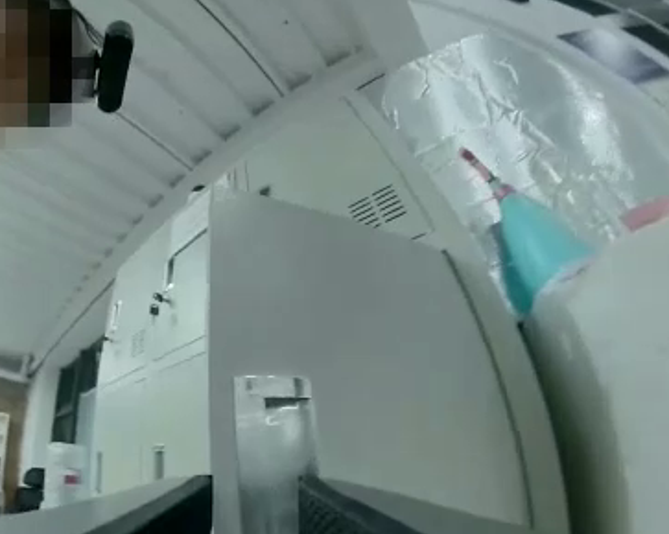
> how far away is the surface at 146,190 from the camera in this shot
1.65 meters
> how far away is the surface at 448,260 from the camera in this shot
0.31 meters
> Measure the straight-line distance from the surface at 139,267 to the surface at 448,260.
0.80 meters
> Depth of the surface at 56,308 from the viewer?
2.07 meters
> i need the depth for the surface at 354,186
0.45 meters
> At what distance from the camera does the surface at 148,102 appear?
1.28 meters
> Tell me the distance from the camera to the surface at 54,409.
2.14 meters
